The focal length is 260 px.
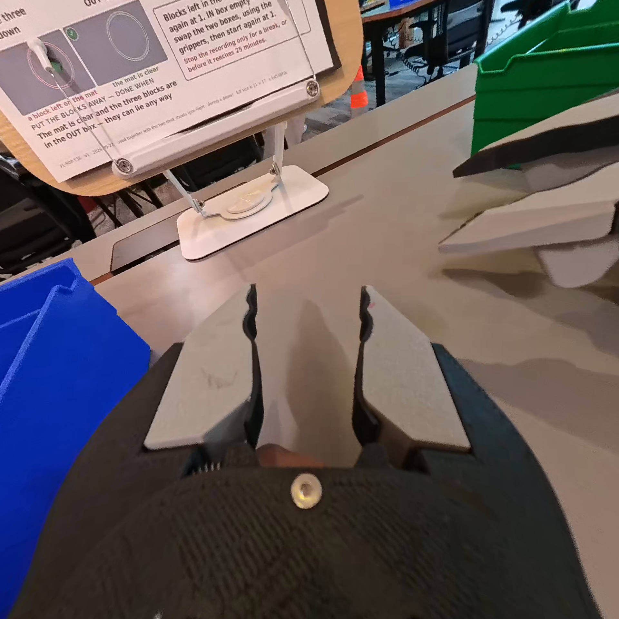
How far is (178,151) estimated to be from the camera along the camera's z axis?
0.240 metres

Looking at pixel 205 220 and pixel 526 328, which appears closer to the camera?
pixel 526 328

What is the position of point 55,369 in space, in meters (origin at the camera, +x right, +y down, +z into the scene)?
(-0.140, 0.033, 0.144)

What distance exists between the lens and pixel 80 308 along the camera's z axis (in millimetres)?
180

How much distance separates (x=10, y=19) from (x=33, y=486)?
0.314m

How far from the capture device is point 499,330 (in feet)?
0.600

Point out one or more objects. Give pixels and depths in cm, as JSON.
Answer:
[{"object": "white stand", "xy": [251, 214], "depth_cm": 38.1}, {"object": "grey table", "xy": [385, 274], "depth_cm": 24.5}, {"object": "instruction sheet", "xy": [151, 66], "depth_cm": 22.2}, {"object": "green bin", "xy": [542, 77], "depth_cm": 23.0}, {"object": "blue bin", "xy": [50, 351], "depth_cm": 14.4}]

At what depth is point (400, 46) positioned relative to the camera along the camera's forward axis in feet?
13.246

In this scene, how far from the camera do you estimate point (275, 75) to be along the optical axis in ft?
0.814

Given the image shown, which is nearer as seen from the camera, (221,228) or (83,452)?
(83,452)

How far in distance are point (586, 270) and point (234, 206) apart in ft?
1.286

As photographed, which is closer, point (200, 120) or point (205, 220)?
point (200, 120)

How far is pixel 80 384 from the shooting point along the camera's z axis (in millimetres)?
157

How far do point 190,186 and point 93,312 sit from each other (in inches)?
66.64

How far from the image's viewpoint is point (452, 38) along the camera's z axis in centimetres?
210.2

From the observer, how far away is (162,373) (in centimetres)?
7.9

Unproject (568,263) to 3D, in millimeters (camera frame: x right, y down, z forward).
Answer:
(130, -23, 131)

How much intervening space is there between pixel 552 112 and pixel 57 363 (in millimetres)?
437
